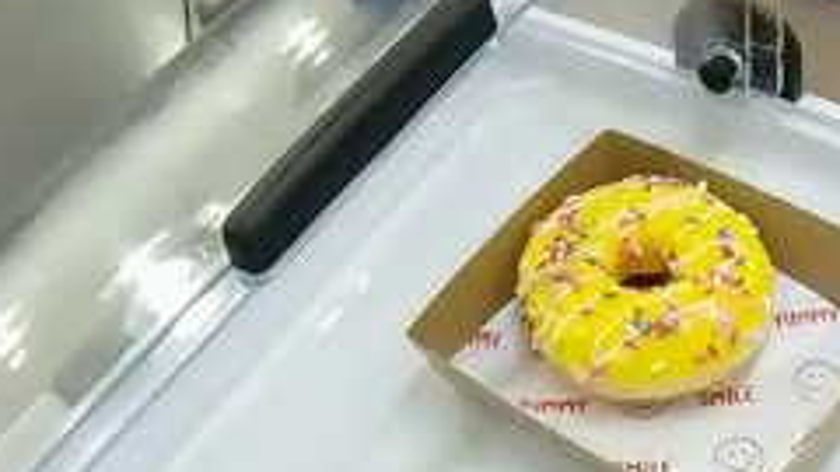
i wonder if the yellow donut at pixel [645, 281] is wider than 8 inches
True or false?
false
